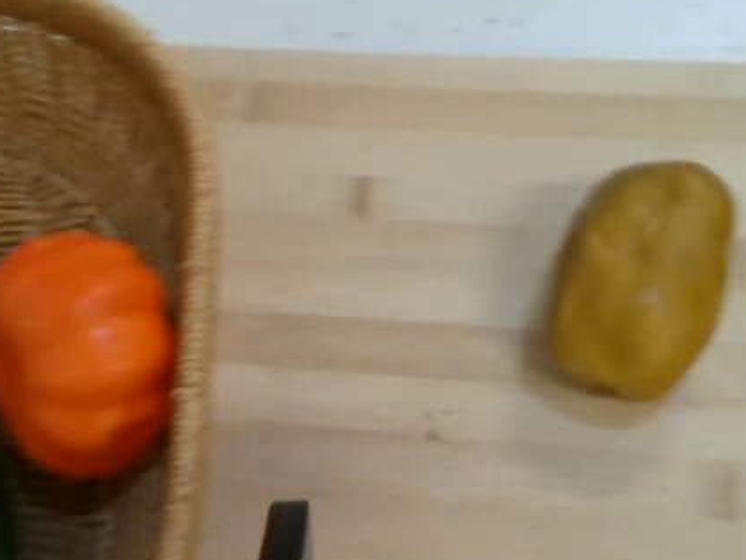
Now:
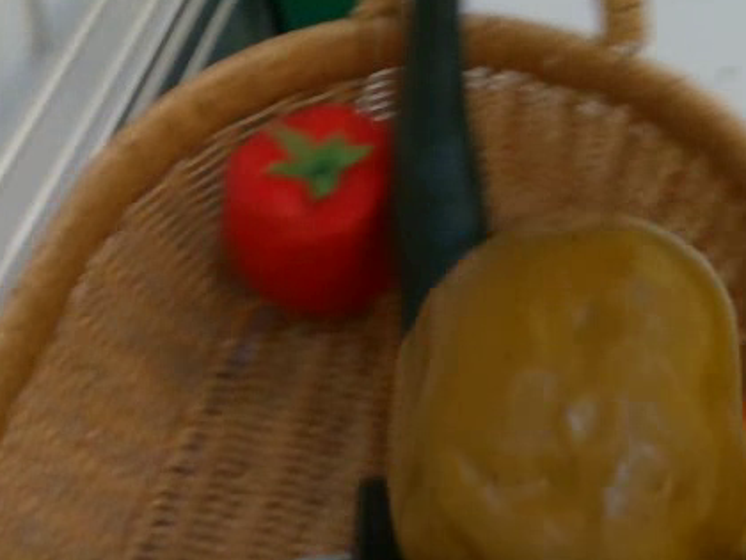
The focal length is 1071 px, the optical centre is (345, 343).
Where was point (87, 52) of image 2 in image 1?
out of view
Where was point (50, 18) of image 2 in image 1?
out of view
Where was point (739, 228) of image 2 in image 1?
[149, 108]
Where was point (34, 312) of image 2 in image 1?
out of view
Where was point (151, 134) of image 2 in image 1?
out of view
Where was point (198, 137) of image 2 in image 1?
out of view
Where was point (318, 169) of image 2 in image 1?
out of view
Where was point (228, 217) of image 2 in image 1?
out of view
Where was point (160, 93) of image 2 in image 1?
out of view
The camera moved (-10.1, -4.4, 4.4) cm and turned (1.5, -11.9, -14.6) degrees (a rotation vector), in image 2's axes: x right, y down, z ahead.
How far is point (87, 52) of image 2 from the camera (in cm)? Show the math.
Match in image 1: out of view, so can't triangulate
Depth ≈ 57.6 cm
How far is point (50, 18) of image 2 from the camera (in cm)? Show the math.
Match in image 1: out of view, so can't triangulate
Depth ≈ 57.7 cm
